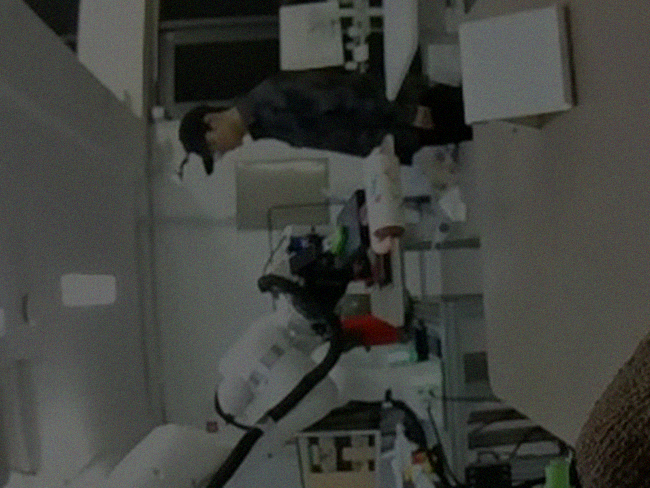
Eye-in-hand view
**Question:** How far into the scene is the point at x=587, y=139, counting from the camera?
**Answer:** That's 0.69 m.

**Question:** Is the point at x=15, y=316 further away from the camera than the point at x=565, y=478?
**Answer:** yes

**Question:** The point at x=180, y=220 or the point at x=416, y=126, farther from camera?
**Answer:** The point at x=180, y=220 is further.

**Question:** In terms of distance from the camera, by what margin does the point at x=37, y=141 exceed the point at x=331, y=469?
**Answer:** It's 0.70 m farther away.

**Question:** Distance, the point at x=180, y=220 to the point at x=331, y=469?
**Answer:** About 3.28 m apart.

